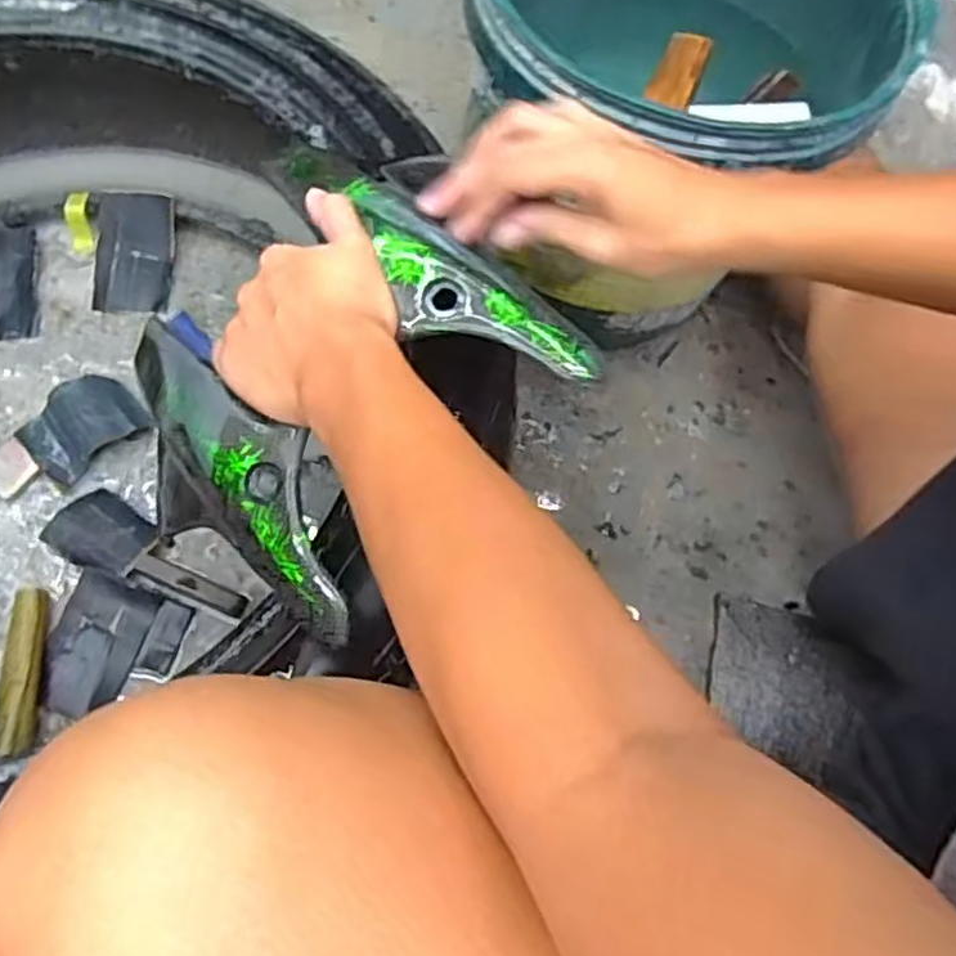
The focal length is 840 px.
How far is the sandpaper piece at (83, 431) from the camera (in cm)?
72.9
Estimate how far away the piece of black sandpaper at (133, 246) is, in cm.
80.6
